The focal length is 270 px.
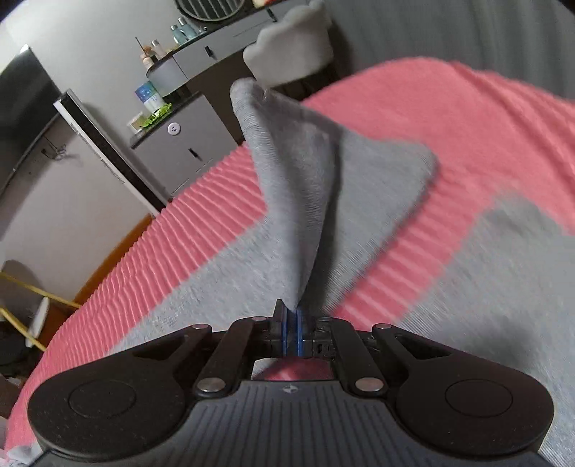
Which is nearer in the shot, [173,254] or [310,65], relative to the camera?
[173,254]

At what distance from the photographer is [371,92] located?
0.339 meters

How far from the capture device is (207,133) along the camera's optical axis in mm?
1127

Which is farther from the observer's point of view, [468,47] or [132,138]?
[132,138]

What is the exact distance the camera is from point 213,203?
331mm

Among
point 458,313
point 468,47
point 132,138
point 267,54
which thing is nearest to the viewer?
point 458,313

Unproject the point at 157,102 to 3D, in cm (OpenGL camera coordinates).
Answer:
(-72.0, 76.7, -113.8)

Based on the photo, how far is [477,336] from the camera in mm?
101

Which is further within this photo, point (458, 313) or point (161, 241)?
point (161, 241)

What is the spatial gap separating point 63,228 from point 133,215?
19.69 inches

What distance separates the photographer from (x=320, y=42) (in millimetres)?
955

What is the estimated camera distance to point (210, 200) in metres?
0.340

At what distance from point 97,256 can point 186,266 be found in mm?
1609

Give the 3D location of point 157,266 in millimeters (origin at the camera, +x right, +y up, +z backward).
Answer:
(-167, -23, -299)

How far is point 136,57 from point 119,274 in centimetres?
137.0

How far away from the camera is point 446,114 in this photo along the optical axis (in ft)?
0.793

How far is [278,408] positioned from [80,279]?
1.941 metres

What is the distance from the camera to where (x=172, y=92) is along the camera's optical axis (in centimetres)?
103.1

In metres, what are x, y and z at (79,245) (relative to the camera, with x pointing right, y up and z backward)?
(-1.349, 0.013, -1.303)

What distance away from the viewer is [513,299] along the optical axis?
0.099 meters

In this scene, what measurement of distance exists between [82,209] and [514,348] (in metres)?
1.826

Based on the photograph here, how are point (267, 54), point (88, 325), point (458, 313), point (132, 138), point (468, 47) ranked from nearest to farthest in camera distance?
point (458, 313) < point (88, 325) < point (468, 47) < point (267, 54) < point (132, 138)

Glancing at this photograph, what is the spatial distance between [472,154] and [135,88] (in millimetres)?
1543
